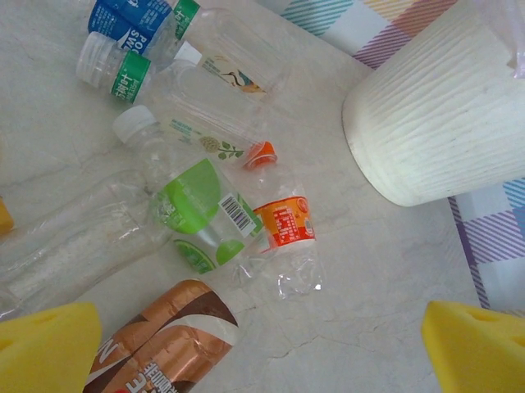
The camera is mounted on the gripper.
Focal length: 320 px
Q: Relative to the glossy brown-wrapped bottle seen at column 164, row 336, which way, right or left in the camera view, is the gripper's sideways misalignment?
A: right
Q: Rotate this picture by 180°. Which side is the orange-labelled bottle seen at column 283, row 225 on relative to the glossy brown-wrapped bottle seen at column 164, row 336, right or left?
A: left
Q: If a depth cutoff kept only the closer of the orange-labelled bottle seen at column 283, row 225 and the glossy brown-wrapped bottle seen at column 164, row 336, would the orange-labelled bottle seen at column 283, row 225 be cut out?
A: yes
Q: When handing tools across in bottom-to-top image order, which of the green-labelled bottle seen at column 205, row 217 or the glossy brown-wrapped bottle seen at column 164, row 336 passes over last?
A: the green-labelled bottle
